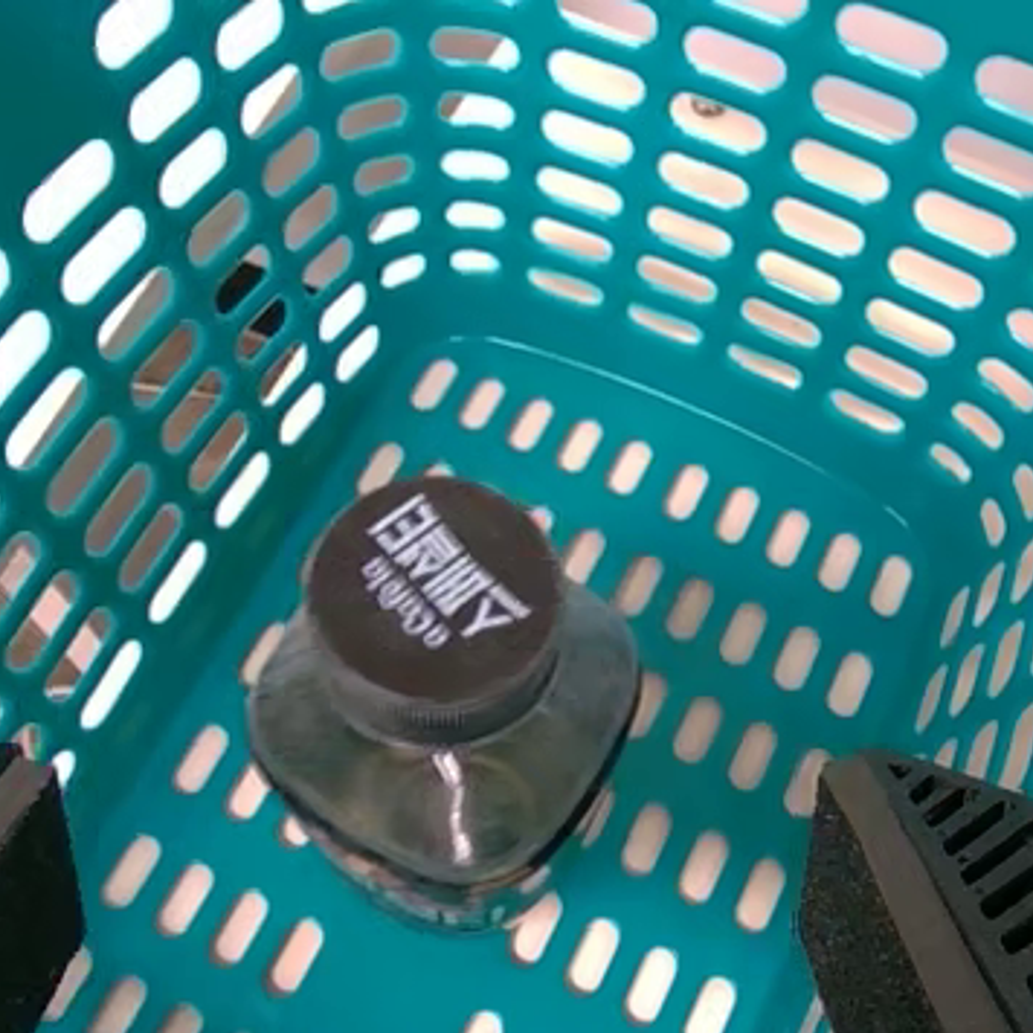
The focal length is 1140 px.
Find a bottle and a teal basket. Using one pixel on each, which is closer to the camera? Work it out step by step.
Bottle: pixel (442, 703), depth ≈ 16.5 cm
Teal basket: pixel (964, 364), depth ≈ 31.0 cm
Compare the depths: 16.5 < 31.0
Closer to the camera: bottle
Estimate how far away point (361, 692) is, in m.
0.167
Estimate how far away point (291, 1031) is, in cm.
30.7
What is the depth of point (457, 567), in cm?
17.1
